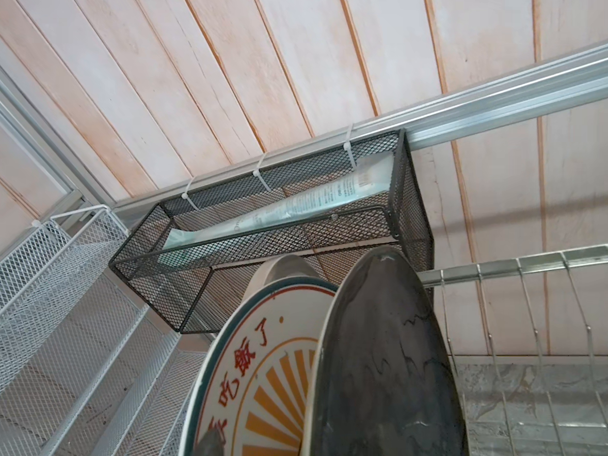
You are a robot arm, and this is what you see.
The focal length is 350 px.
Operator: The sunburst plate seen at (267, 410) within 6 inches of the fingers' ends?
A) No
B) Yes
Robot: B
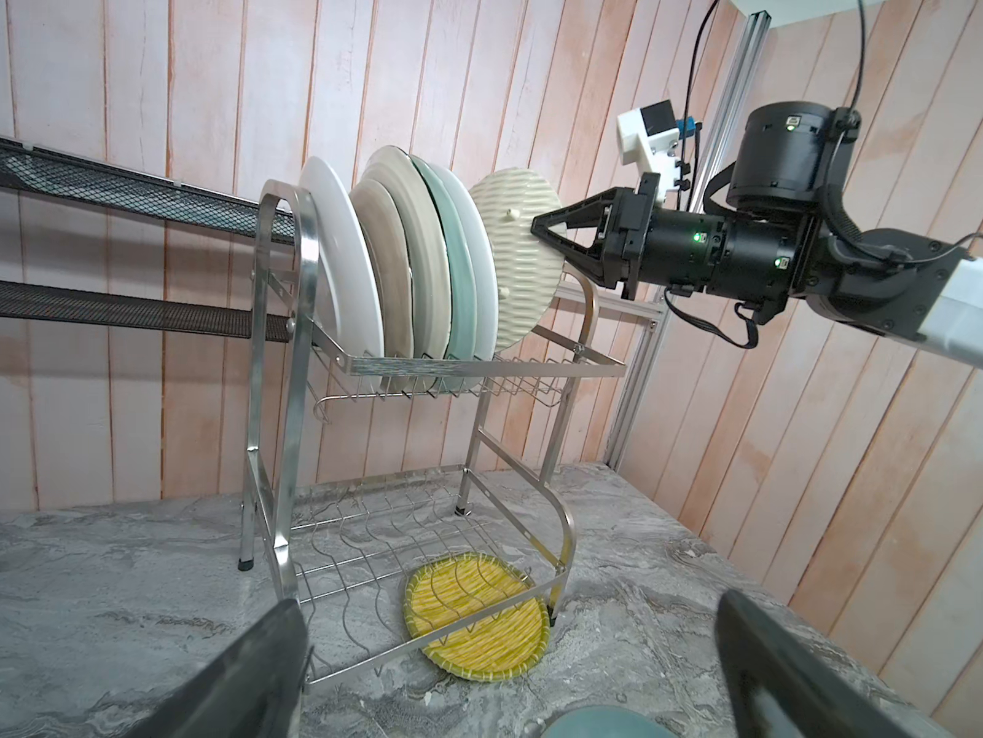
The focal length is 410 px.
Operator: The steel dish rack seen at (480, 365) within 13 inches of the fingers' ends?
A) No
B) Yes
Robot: B
